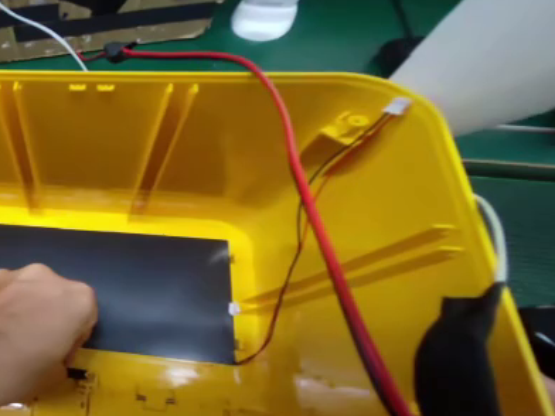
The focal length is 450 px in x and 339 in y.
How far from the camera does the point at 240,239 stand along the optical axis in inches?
13.24

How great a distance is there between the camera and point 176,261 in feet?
2.059

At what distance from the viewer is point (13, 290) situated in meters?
0.177

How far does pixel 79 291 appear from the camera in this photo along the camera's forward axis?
0.196 meters

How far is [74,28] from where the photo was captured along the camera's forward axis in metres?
0.355
